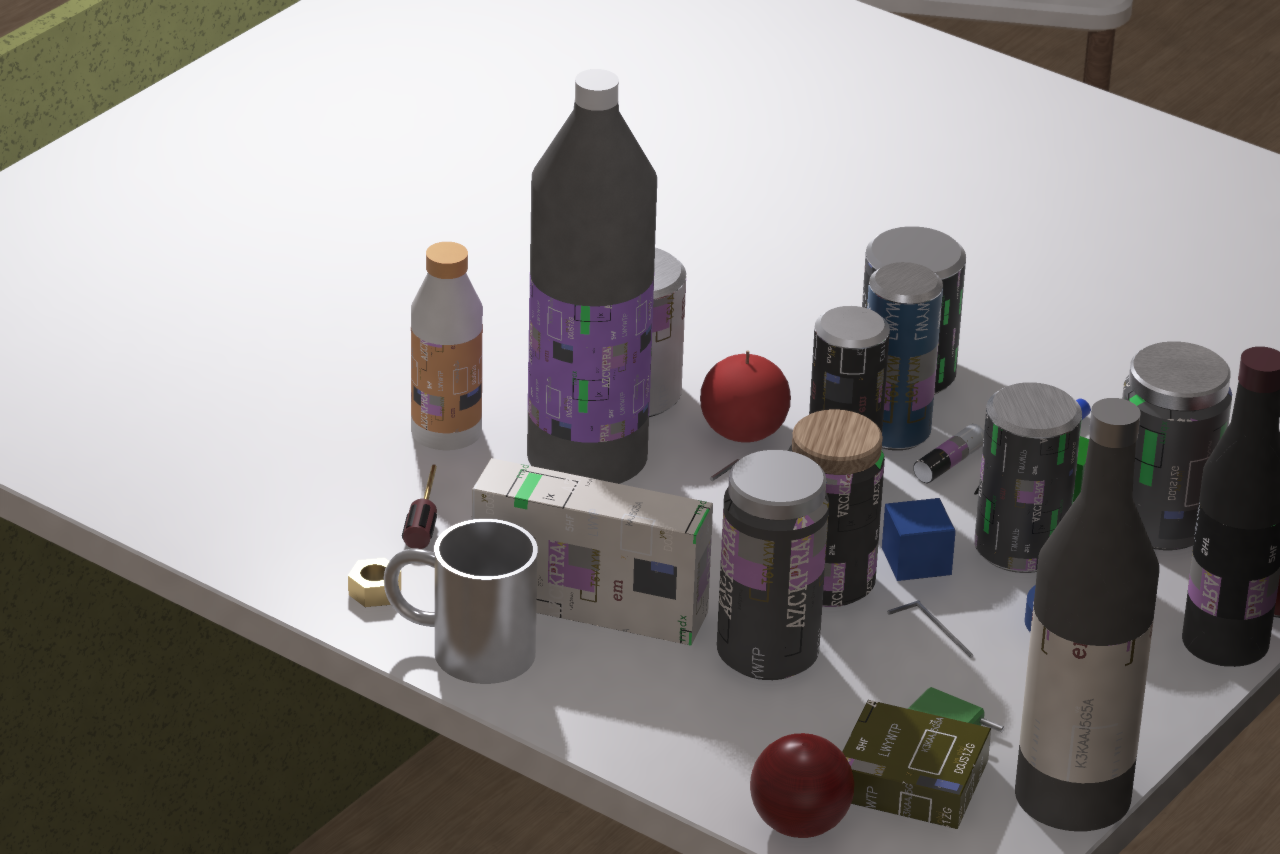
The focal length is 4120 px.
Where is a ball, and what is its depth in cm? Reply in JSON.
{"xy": [802, 785], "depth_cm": 260.3}
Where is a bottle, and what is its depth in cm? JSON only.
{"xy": [446, 352], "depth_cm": 294.8}
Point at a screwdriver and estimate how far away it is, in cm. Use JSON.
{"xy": [421, 518], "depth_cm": 288.9}
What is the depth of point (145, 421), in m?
3.016
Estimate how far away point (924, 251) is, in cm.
303.3
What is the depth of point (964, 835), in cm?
265.1
